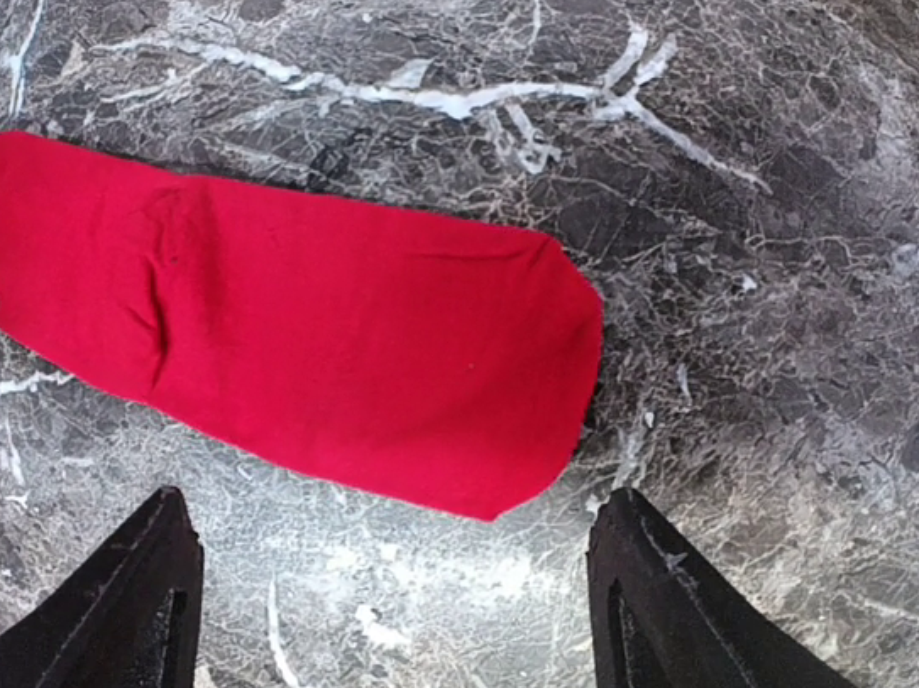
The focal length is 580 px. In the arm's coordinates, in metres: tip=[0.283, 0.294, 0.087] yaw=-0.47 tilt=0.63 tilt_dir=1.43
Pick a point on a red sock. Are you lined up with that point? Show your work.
Red sock: pixel (405, 355)
Going straight down, the gripper lands at: (461, 428)
Gap right in the picture ≈ -0.015 m
Gap up in the picture ≈ 0.019 m
Picture right, in the arm's axes = (cos(yaw), sin(yaw)) = (cos(-0.47), sin(-0.47)) = (0.892, -0.453)
Picture up, in the arm's axes = (-sin(yaw), cos(yaw)) = (0.453, 0.892)
Move = gap right × picture right + gap up × picture up = -0.015 × (0.892, -0.453) + 0.019 × (0.453, 0.892) = (-0.005, 0.024) m
Goal = tip + move = (0.283, 0.294) + (-0.005, 0.024) = (0.278, 0.318) m
Length of the move = √((-0.005)² + 0.024²) = 0.025 m
Lined up (within 0.02 m)? 0.025 ≥ 0.02, so no
